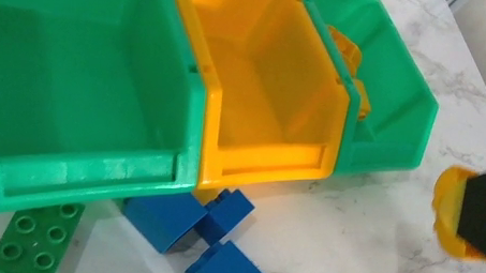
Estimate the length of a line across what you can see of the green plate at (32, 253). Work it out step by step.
Physical size ≈ 3.1 cm
Edges: (2, 237), (57, 266)
Size in pixels = √((57 − 2)² + (266 − 237)²) = 62 px
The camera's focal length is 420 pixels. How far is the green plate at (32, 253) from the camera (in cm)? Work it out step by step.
Depth = focal length × physical size / size in pixels = 420 × 3.1 / 62 = 21.0 cm
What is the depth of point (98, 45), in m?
0.318
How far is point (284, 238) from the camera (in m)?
0.341
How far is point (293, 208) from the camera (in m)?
0.359
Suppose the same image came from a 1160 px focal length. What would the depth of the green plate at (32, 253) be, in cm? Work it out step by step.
Depth = focal length × physical size / size in pixels = 1160 × 3.1 / 62 = 58.0 cm
